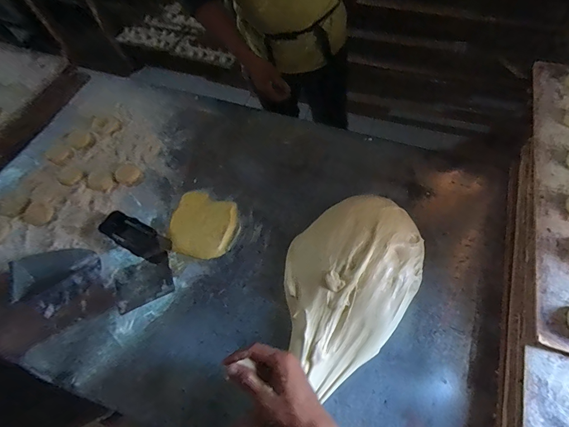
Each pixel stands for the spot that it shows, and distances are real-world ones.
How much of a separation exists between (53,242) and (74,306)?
146 millimetres

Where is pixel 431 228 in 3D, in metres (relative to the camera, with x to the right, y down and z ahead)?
(0.272, 0.027, 0.587)

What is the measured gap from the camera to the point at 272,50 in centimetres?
102.3

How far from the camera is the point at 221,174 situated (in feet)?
2.372

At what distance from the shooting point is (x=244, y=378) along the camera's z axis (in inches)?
16.29

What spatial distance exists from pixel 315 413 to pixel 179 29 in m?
2.327

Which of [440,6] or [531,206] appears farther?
[440,6]

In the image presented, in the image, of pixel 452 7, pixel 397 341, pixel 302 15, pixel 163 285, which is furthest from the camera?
pixel 452 7

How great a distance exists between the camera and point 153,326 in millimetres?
587

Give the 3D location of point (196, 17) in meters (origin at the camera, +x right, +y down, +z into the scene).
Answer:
(-0.464, -1.056, 1.857)

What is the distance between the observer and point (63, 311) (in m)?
0.642

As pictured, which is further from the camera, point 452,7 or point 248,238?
point 452,7

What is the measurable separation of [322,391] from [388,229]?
10.43 inches

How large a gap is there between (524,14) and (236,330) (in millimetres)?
1856

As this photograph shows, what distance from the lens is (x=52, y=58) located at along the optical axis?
0.905 m

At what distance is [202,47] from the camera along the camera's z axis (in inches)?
81.72

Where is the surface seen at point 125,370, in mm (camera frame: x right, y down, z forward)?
(-252, 254, 569)

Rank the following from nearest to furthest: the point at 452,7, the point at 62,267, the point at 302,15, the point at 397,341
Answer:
the point at 397,341 < the point at 62,267 < the point at 302,15 < the point at 452,7

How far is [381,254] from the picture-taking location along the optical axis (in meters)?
0.521

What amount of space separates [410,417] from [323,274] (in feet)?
0.767

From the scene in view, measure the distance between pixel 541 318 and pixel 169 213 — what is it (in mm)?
657

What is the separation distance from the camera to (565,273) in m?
0.452

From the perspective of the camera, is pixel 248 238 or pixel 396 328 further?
pixel 248 238
